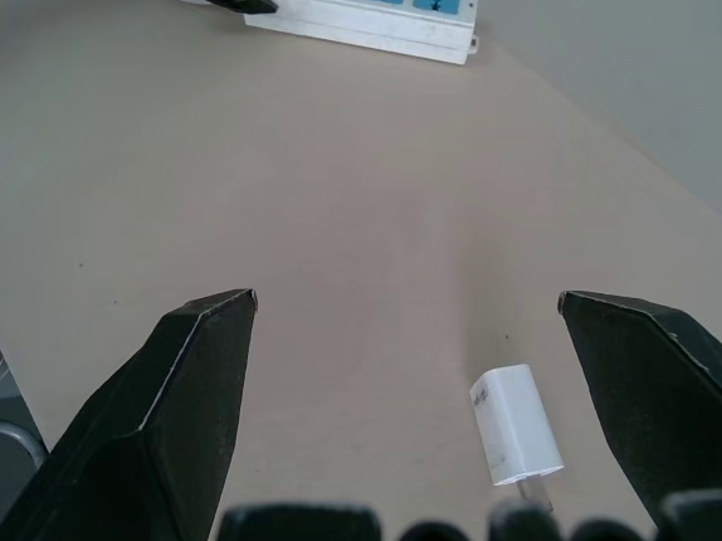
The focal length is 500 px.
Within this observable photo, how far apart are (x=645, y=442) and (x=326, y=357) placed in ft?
0.60

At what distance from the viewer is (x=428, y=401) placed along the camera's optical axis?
239 millimetres

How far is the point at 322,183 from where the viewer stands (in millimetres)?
299

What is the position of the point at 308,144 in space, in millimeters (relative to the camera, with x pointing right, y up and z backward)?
(-33, 80, -313)

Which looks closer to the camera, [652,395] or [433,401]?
[652,395]

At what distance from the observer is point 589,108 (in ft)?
1.16

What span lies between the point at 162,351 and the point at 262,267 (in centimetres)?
20.0

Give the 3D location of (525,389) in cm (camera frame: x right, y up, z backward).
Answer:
(6.9, -5.0, -21.0)

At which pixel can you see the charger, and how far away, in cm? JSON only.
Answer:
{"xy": [515, 428], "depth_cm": 20.4}

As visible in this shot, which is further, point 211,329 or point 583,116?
point 583,116

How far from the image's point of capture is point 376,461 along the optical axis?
224mm

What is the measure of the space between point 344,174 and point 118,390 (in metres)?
0.25

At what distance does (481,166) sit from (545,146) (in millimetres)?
52

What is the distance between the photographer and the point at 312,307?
258 millimetres

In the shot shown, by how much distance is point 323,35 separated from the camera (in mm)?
361

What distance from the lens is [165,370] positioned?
66mm

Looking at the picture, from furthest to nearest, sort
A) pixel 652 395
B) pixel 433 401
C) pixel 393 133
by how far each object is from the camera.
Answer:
pixel 393 133 → pixel 433 401 → pixel 652 395

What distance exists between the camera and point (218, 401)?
0.08m
